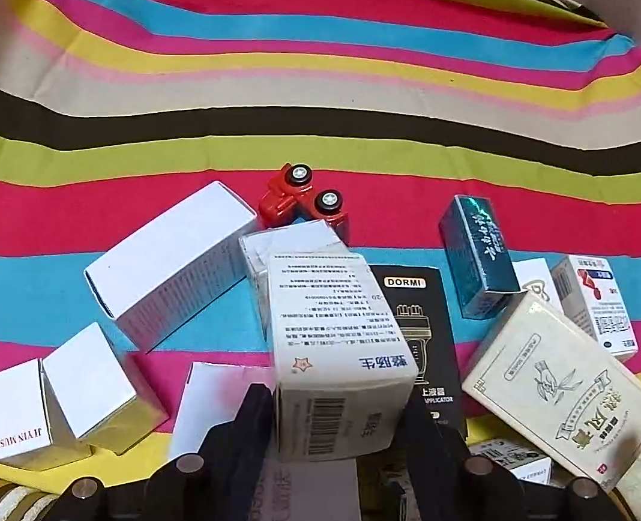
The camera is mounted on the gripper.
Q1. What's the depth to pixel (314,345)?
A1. 101 millimetres.

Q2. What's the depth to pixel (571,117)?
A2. 376 millimetres.

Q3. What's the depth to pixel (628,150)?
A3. 324 millimetres.

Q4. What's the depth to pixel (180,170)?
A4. 248 millimetres.

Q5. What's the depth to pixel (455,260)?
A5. 212 millimetres.

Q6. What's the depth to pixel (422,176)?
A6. 268 millimetres.

